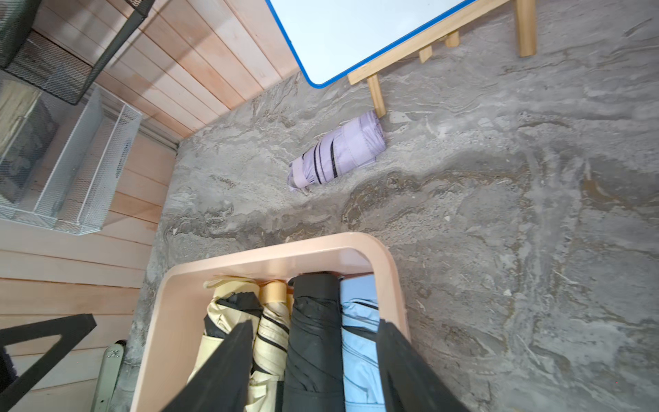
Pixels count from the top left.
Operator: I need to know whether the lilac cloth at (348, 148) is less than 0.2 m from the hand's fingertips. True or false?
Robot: False.
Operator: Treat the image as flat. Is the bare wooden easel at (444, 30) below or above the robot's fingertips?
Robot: Above.
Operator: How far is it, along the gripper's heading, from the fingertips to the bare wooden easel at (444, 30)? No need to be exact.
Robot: Approximately 25 cm.
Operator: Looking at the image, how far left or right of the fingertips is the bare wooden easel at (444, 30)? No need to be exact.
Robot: 14 cm right.
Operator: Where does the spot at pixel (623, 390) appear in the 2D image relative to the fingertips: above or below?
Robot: Below.
